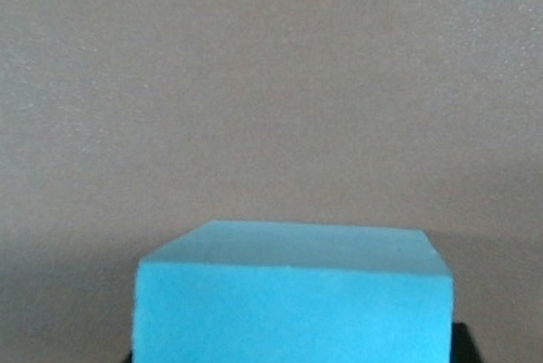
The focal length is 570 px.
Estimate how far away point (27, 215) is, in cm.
17.0
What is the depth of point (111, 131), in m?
0.170
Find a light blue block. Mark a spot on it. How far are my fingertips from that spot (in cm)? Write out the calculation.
Where the fingertips would meet: at (308, 341), depth ≈ 16.4 cm
Light blue block: at (292, 341), depth ≈ 10.6 cm
Forward = object depth - fingertip depth = 10.6 - 16.4 = -5.8 cm
Right of the fingertips ≈ 0.1 cm
Down from the fingertips ≈ -2.1 cm
Straight-line distance = √(forward² + right² + down²) = √((-5.8)² + 0.1² + (-2.1)²) = 6.2 cm
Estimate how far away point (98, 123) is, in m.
0.170
